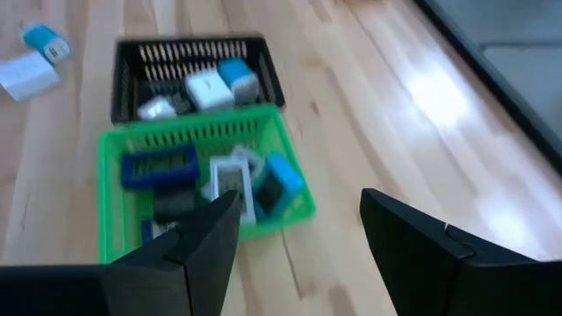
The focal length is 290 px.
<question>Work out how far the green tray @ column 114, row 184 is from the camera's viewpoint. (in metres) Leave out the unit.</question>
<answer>0.222</answer>
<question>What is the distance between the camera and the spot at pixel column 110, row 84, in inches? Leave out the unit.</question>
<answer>12.9</answer>
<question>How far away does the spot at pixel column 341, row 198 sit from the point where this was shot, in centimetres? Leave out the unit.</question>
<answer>29.7</answer>
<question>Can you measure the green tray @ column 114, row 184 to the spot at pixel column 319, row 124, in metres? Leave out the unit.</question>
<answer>0.220</answer>
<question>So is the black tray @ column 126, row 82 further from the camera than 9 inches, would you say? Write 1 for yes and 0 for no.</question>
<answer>1</answer>
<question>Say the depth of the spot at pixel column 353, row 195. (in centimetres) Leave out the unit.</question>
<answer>30.0</answer>
